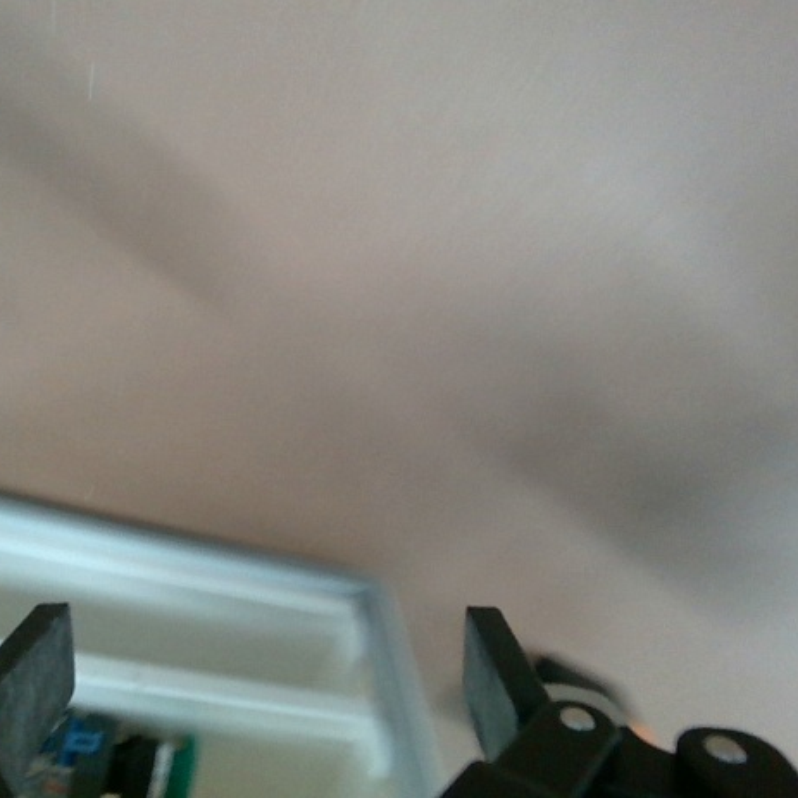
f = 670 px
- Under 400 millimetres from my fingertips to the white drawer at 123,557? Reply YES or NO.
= YES
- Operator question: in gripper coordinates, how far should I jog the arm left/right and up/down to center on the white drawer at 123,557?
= 89 millimetres to the left; 41 millimetres down
